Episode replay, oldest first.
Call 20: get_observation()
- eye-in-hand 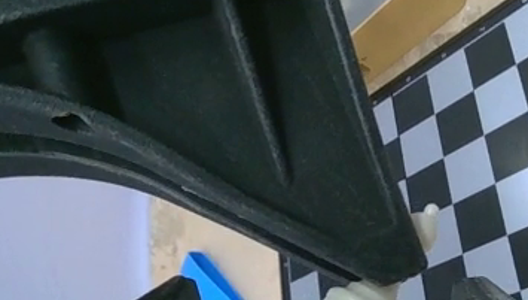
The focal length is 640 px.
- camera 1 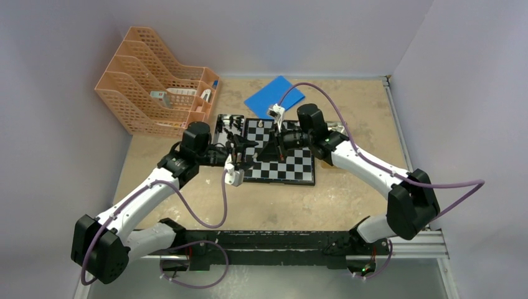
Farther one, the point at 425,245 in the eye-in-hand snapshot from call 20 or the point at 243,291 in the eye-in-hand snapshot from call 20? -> The point at 243,291 in the eye-in-hand snapshot from call 20.
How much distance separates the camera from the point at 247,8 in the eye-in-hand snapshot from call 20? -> 6.0 inches.
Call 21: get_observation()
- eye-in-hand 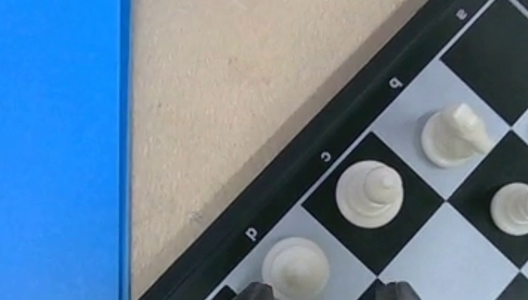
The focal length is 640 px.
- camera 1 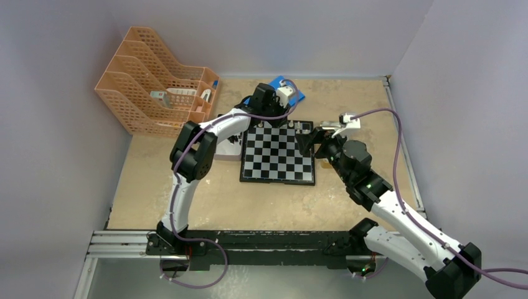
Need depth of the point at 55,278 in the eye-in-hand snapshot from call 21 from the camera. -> 8.1 inches.
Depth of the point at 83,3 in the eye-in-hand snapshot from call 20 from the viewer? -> 5.5 inches.
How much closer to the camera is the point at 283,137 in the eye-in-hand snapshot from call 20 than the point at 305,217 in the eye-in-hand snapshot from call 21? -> 1.8 inches.
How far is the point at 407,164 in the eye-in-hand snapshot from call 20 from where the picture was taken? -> 16.1 inches.
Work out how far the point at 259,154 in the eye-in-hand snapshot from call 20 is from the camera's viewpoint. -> 5.7 inches.
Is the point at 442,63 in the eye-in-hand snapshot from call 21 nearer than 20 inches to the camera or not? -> Yes.
